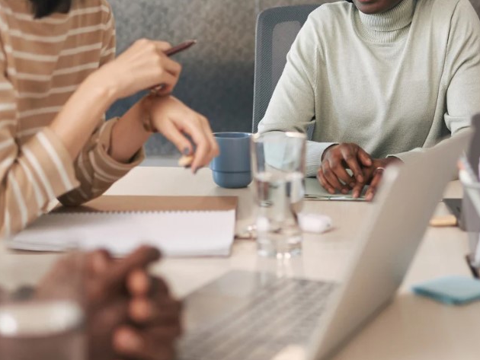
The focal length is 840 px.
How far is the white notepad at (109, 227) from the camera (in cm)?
122.9
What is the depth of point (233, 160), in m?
1.58
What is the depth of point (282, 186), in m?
1.15
